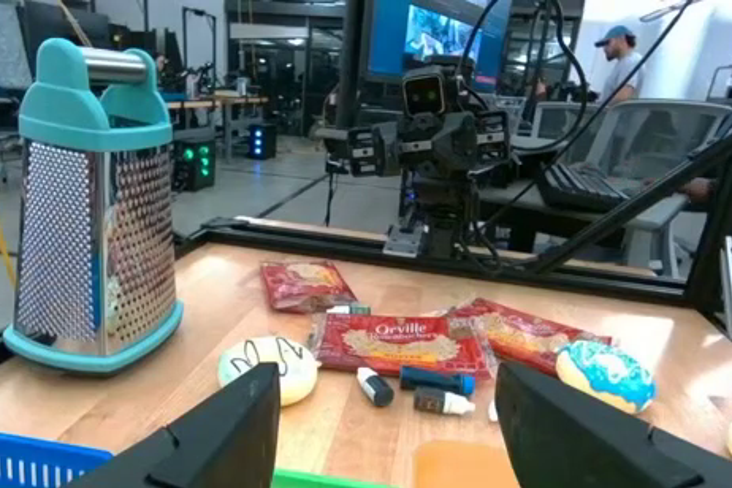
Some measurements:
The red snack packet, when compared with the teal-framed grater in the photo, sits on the right.
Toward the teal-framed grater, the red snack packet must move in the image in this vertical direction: up.
